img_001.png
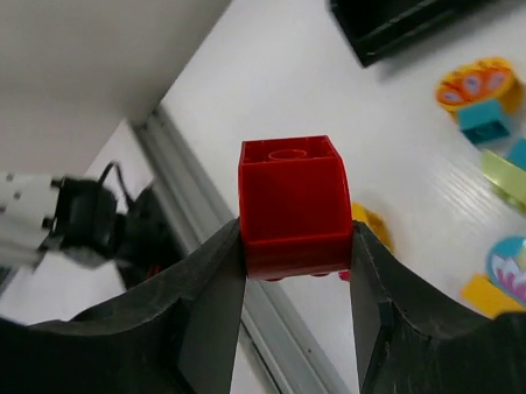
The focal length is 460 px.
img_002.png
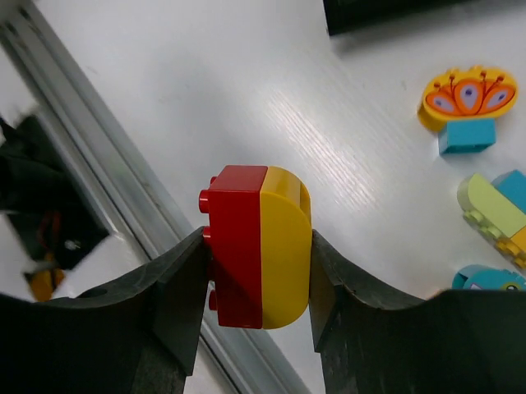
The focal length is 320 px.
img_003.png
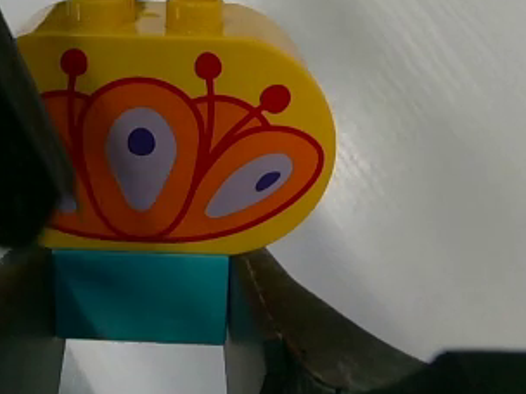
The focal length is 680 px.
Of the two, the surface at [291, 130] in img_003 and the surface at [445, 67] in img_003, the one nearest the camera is the surface at [291, 130] in img_003.
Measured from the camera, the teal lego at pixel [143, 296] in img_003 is 124 mm away.
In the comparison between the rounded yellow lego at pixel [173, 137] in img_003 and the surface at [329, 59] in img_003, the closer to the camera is the rounded yellow lego at pixel [173, 137] in img_003.
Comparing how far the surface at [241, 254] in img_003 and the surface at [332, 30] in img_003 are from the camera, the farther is the surface at [332, 30] in img_003.
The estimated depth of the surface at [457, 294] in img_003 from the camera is 285 mm.
